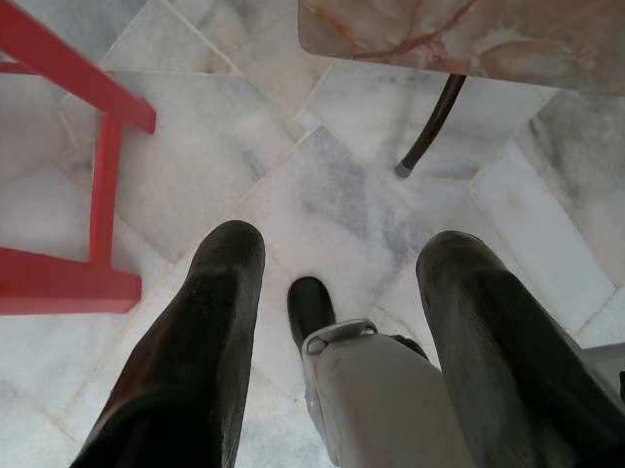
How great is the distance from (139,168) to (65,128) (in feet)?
0.433

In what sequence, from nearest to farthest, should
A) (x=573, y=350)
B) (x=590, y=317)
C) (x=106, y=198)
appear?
(x=573, y=350) → (x=106, y=198) → (x=590, y=317)

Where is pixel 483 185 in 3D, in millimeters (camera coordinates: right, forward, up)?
(296, 692, 85)

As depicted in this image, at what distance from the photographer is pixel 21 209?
2.081ft

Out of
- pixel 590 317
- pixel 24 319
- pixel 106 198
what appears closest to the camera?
pixel 106 198

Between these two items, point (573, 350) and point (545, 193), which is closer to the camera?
point (573, 350)

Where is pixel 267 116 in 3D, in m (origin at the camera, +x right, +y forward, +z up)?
(-0.075, 0.671, 0.197)

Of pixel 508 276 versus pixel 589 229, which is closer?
pixel 508 276

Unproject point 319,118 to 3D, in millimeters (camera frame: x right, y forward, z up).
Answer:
(12, 676, 194)

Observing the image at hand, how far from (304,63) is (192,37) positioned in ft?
0.635

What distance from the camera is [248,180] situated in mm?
663

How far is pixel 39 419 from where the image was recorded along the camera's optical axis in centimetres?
61.7

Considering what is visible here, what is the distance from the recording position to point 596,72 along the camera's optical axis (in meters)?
0.404

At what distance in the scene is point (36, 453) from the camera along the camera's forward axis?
614mm

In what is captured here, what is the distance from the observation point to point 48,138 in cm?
64.0

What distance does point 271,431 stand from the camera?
63.5 cm

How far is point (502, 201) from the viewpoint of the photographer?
693mm

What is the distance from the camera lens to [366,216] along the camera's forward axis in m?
0.672

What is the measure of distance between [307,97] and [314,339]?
0.439 metres

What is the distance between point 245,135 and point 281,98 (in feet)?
0.288

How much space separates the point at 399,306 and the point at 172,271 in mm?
374

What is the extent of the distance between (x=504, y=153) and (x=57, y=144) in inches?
29.49

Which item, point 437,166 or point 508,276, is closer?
point 508,276
